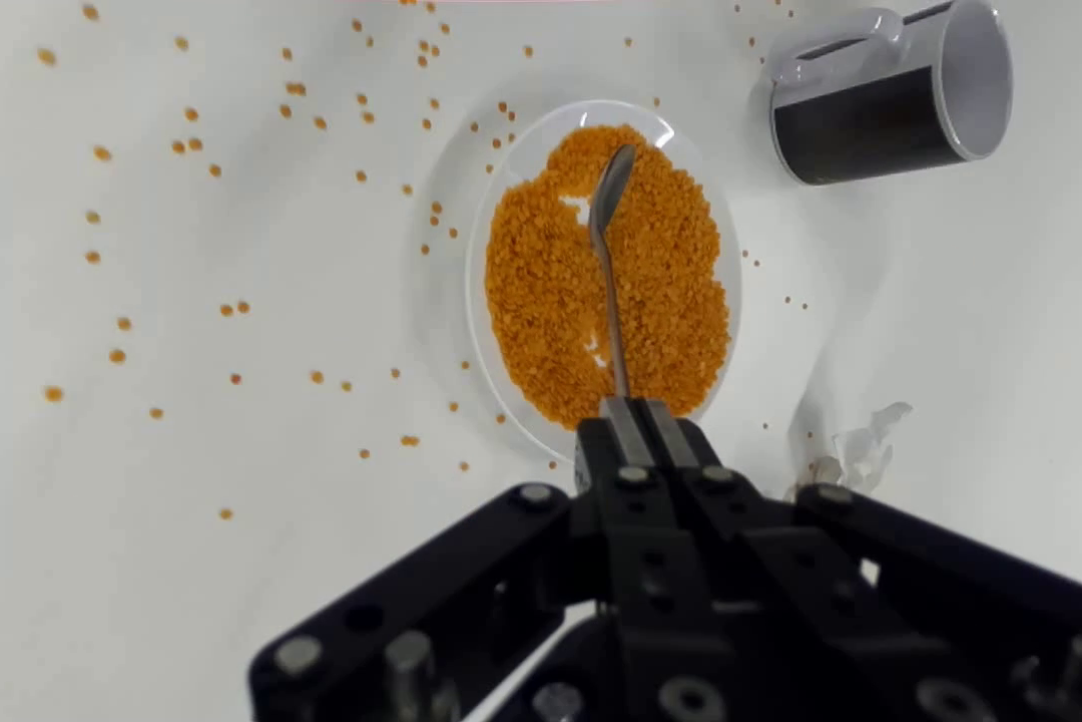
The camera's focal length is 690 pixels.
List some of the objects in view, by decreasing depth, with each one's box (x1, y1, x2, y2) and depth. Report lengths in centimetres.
- crumpled clear plastic: [785, 402, 913, 501]; 46.6 cm
- black and white mug: [768, 0, 1013, 185]; 38.2 cm
- orange lentil: [485, 126, 728, 429]; 33.6 cm
- white plate: [466, 99, 741, 462]; 32.4 cm

